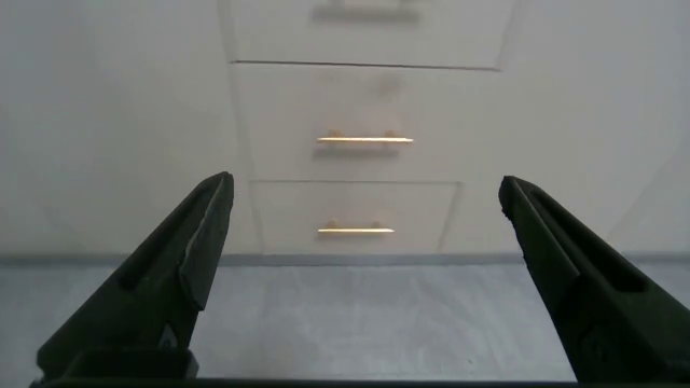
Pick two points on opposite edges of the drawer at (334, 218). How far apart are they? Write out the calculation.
Real span: about 39.8 cm
Edges: (259, 218), (445, 218)
Span in pixels = 445 - 259 = 186 px
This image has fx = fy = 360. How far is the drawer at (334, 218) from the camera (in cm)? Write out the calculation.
Depth = focal length * real span / span in pixels = 360 * 39.8 / 186 = 77.0 cm
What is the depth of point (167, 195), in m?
0.68
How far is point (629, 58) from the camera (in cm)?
53.0
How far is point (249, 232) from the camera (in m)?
0.76
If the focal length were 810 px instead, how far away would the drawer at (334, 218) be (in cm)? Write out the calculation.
Depth = focal length * real span / span in pixels = 810 * 39.8 / 186 = 173.3 cm
